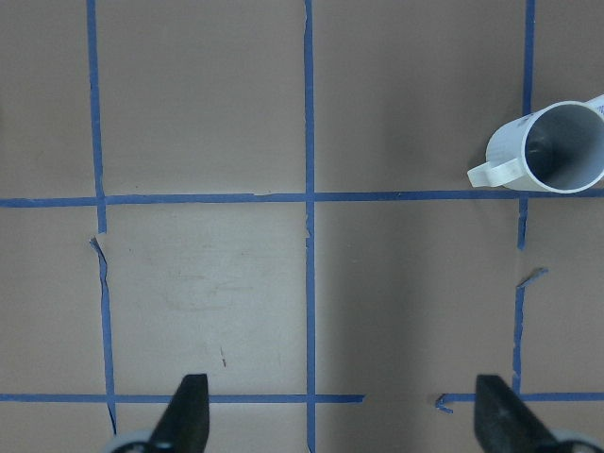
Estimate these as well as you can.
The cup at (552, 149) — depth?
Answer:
about 48.4 centimeters
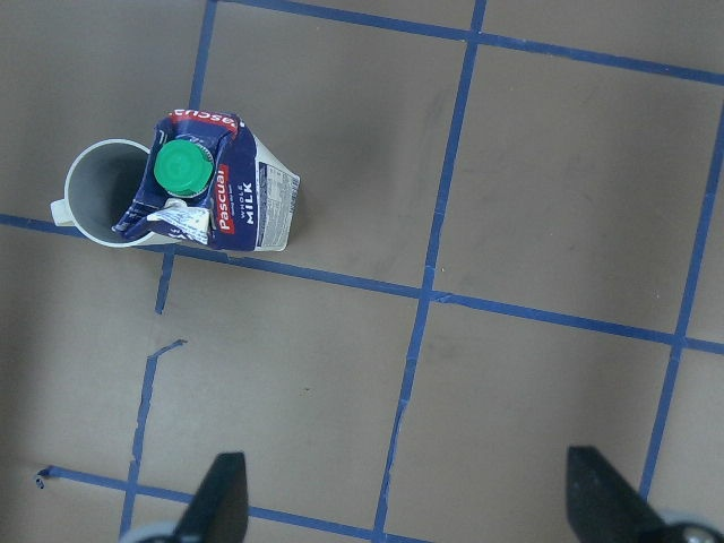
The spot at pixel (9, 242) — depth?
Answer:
about 51.3 centimeters
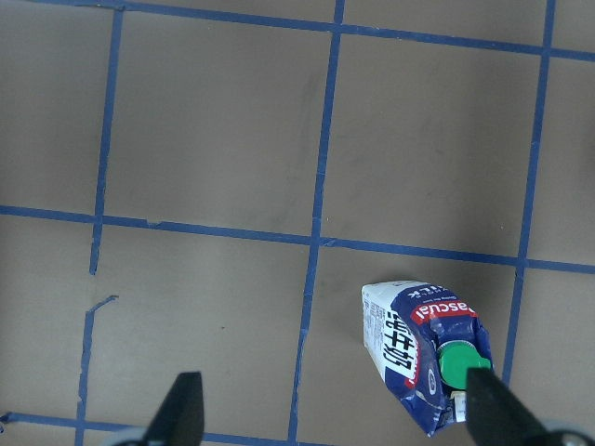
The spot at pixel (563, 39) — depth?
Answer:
about 48.6 centimeters
